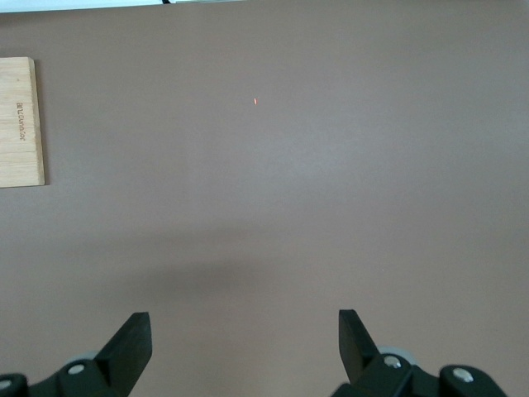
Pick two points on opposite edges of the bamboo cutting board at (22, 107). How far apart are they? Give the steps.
Real span: about 23.7 cm
Edges: (22, 57), (22, 185)
Span in pixels = 185 - 57 = 128 px
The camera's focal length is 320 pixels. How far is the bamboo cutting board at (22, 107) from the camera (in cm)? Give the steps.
Depth = focal length * real span / span in pixels = 320 * 23.7 / 128 = 59.2 cm
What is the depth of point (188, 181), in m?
0.617
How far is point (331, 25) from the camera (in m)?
0.606
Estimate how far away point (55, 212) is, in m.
0.616
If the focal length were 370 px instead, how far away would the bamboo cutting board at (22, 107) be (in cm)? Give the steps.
Depth = focal length * real span / span in pixels = 370 * 23.7 / 128 = 68.5 cm
